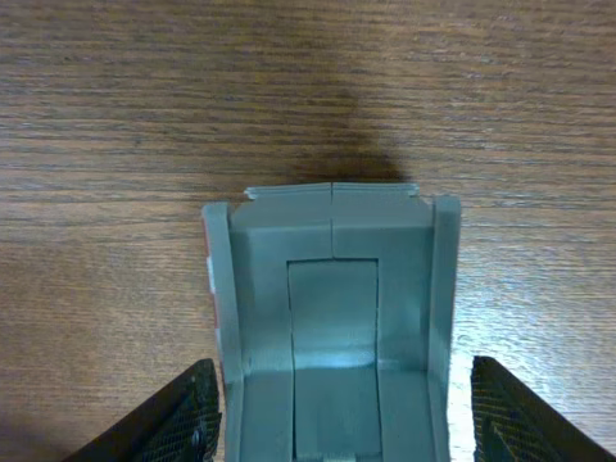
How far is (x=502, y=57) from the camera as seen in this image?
124mm

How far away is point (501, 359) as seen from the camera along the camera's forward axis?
15.5cm

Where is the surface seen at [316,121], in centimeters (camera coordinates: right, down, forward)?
(0.3, -3.5, 13.2)

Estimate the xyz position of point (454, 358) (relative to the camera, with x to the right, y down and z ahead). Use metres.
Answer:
(0.056, 0.049, 0.156)

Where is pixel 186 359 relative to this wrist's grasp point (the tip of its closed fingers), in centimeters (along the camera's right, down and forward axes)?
(-5.1, 1.4, 6.6)

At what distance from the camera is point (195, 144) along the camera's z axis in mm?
136

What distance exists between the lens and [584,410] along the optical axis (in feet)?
0.53

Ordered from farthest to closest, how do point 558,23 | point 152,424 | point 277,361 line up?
point 558,23
point 277,361
point 152,424

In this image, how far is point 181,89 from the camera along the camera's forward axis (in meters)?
0.13

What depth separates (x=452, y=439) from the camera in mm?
166

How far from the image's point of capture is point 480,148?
13.2cm

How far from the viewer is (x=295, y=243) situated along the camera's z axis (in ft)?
0.27

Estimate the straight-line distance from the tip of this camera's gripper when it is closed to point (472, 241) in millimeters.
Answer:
76

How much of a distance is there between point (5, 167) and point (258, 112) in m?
0.09

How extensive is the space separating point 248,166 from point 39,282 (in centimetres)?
8.8

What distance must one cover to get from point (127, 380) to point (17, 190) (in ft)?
0.26

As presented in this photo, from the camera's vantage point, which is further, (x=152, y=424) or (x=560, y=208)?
(x=560, y=208)

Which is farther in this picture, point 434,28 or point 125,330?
point 125,330

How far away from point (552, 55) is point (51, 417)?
0.22m

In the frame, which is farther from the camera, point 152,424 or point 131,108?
point 131,108

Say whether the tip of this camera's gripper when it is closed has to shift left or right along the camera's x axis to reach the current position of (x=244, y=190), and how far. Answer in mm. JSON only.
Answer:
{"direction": "left", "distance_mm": 27}

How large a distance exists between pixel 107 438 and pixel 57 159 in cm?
10.7

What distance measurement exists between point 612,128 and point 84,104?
0.557 ft

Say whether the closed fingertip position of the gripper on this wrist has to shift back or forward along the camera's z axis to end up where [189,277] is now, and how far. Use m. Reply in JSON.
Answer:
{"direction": "forward", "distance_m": 0.056}

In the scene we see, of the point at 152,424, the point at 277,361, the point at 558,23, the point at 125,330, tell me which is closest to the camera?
the point at 152,424

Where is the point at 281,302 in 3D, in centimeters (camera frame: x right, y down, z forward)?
(-0.5, 1.5, 8.6)

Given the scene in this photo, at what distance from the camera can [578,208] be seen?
0.448 ft
